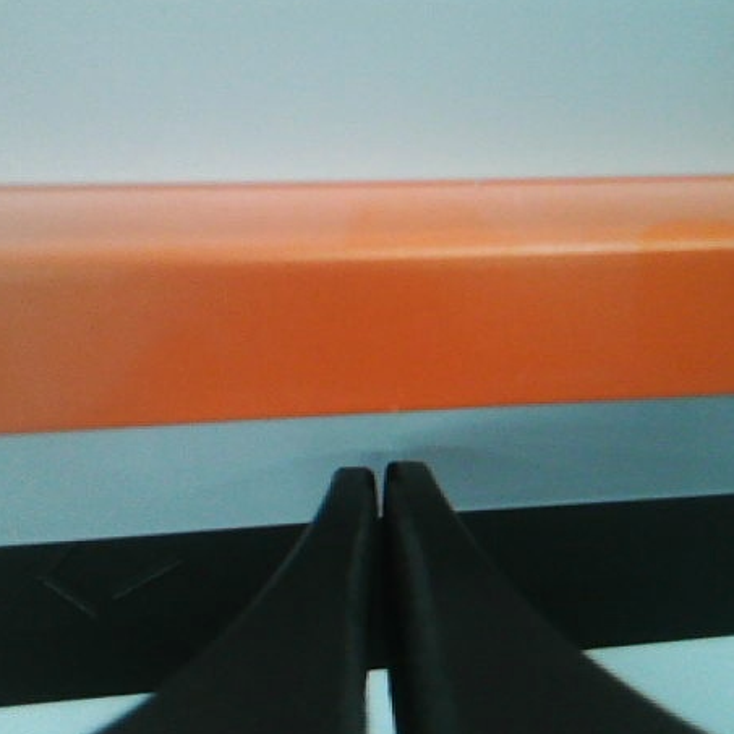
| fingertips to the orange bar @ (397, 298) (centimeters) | 4 |
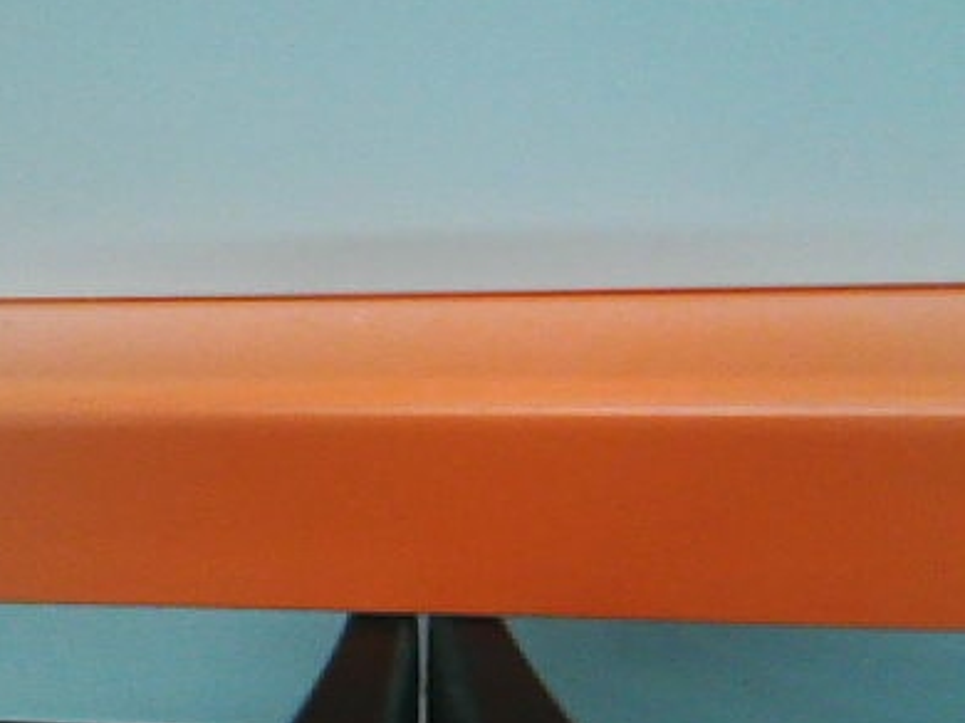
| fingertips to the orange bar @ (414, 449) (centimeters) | 3 |
